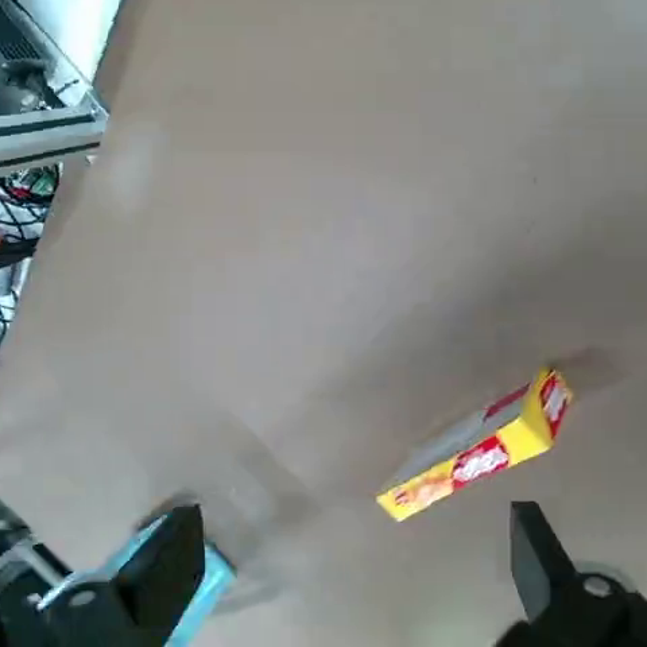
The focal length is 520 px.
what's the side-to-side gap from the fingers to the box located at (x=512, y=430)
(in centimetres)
10.7 right
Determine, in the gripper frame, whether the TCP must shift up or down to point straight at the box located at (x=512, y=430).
down
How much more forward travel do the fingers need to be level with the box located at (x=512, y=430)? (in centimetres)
26.1
